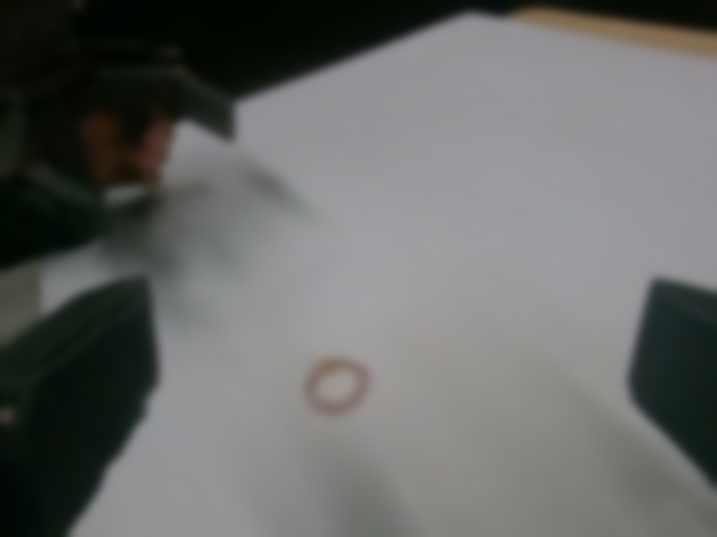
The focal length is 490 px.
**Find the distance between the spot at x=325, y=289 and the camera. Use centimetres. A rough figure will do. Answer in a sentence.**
The spot at x=325, y=289 sits 26cm from the camera.

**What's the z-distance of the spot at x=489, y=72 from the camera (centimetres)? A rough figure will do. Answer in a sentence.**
Measured from the camera, the spot at x=489, y=72 is 43cm away.

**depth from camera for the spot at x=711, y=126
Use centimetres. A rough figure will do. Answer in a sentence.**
The z-distance from the camera to the spot at x=711, y=126 is 31cm.

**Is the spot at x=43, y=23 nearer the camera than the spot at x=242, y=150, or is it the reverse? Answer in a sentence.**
Comparing the spot at x=43, y=23 with the spot at x=242, y=150, the nearer to the camera is the spot at x=43, y=23.

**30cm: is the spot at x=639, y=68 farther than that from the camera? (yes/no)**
yes

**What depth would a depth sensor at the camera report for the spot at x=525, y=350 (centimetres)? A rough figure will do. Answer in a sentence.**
The spot at x=525, y=350 is at a depth of 21cm.

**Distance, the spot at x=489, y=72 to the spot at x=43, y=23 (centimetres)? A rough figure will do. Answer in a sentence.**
Measured in 3D, the distance from the spot at x=489, y=72 to the spot at x=43, y=23 is 34cm.

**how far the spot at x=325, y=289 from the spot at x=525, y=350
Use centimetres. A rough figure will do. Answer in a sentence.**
Taking depth into account, the spot at x=325, y=289 and the spot at x=525, y=350 are 10cm apart.

